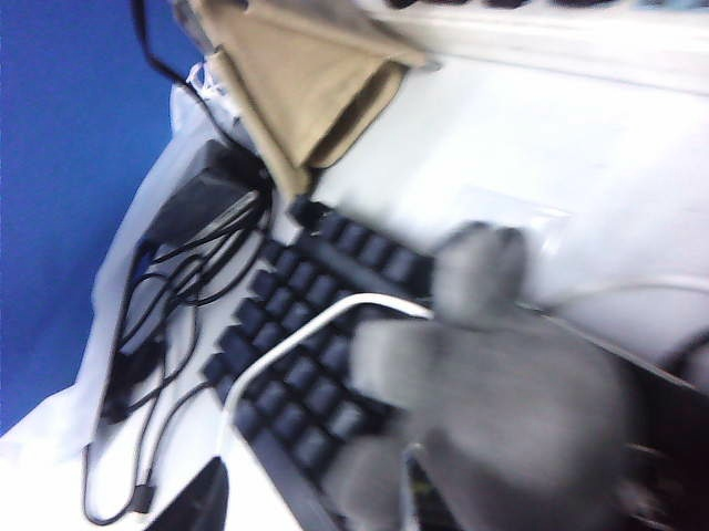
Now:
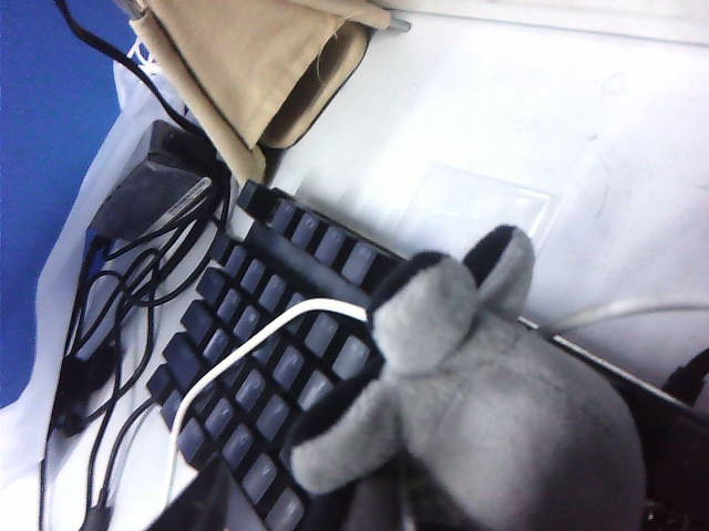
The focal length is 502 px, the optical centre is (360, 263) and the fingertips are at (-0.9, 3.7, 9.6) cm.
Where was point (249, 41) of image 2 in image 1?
[303, 75]
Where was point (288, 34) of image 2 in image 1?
[336, 70]
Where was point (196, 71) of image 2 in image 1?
[256, 99]
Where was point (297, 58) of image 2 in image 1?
[342, 90]
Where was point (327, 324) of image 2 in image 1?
[371, 315]
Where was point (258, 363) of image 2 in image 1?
[308, 349]
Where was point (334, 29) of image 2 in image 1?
[374, 67]
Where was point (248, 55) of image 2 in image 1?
[301, 87]
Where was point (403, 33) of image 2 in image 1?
[434, 72]
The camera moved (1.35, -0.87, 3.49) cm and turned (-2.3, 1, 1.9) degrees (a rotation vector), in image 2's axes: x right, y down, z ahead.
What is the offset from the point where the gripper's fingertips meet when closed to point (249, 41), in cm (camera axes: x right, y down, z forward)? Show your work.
Same point in image 1: (303, 75)
Lens distortion: small
With the camera's turn undone = (303, 75) rotated by (2.3, -1, -1.9) degrees = (286, 53)
Parallax in x = 286 - 249 = 37 px
Pixels from centre = 286 - 360 = -74 px
Depth = (focal length * move right - pixels from centre * move ahead) / parallax = (502 * 1.35 - (-74) * 3.49) / 37 = (677.7 - (-258.26)) / 37 = 935.96 / 37 = 25.3 cm
Right of the camera = (x - centre x) * depth / focal length = (249 - 360) * 25.3 / 502 = -5.6 cm
Down from the camera = (y - centre y) * depth / focal length = (41 - 263) * 25.3 / 502 = -11.2 cm
From the fingertips = (right, down, depth) - fingertips = (-5.6, -11.2, 25.3) - (-0.9, 3.7, 9.6) = (-4.7, -14.9, 15.7) cm
Between the fingers? no
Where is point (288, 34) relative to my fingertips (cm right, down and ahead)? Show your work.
Same point in image 1: (336, 70)
Lens distortion: small
With the camera's turn undone = (336, 70) rotated by (2.3, -1, -1.9) degrees = (320, 47)
Parallax in x = 320 - 288 = 32 px
Pixels from centre = 320 - 360 = -40 px
Depth = (focal length * move right - pixels from centre * move ahead) / parallax = (502 * 1.35 - (-40) * 3.49) / 32 = (677.7 - (-139.6)) / 32 = 817.3 / 32 = 25.5 cm
Right of the camera = (x - centre x) * depth / focal length = (288 - 360) * 25.5 / 502 = -3.7 cm
Down from the camera = (y - centre y) * depth / focal length = (34 - 263) * 25.5 / 502 = -11.6 cm
From the fingertips = (right, down, depth) - fingertips = (-3.7, -11.6, 25.5) - (-0.9, 3.7, 9.6) = (-2.8, -15.3, 15.9) cm
Between the fingers? no
